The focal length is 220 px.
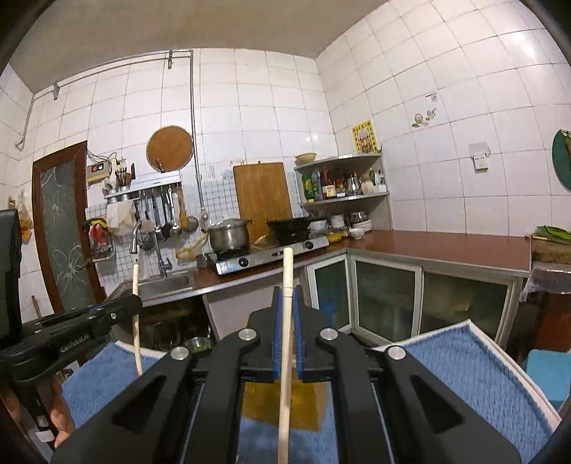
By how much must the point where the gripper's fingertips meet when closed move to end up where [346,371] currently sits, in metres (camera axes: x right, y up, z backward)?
(0.018, -0.007, 0.070)

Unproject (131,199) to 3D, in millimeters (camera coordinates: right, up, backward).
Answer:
(-1040, 237, -1202)

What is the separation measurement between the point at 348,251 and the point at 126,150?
1763 mm

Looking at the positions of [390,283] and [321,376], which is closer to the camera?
[321,376]

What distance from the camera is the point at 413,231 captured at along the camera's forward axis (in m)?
1.481

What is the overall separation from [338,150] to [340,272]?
1292mm

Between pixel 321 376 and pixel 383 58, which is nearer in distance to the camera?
pixel 321 376

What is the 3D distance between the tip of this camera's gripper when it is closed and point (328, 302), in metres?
1.334

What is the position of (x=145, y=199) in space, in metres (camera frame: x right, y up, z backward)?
(-0.988, 0.246, -1.306)

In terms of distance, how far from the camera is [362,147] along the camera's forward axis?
1785 millimetres

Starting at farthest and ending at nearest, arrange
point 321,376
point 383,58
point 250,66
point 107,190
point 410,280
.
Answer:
point 250,66 > point 383,58 > point 107,190 > point 410,280 > point 321,376

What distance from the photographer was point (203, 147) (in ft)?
4.948

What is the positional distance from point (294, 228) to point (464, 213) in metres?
1.169

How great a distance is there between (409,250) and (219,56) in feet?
7.246

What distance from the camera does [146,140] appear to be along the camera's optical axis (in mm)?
1302

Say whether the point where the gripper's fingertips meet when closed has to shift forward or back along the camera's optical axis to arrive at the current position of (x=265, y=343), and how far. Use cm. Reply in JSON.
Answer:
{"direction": "back", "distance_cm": 5.2}

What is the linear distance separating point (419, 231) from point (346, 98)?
1.396 m

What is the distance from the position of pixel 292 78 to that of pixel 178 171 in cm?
146.0

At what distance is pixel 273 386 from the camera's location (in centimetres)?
23.6

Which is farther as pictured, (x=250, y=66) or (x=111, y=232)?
(x=250, y=66)

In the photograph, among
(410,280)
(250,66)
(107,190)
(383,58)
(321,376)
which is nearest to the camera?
(321,376)

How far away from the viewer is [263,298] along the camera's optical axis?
1.220 meters

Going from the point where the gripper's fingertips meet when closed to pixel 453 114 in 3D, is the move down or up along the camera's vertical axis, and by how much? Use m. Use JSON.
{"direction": "up", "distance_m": 0.821}

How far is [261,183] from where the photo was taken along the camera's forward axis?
1716 mm

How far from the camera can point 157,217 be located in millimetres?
1344

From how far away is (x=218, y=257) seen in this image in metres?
1.240

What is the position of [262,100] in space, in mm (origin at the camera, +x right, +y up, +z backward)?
(-214, 1199, -1704)
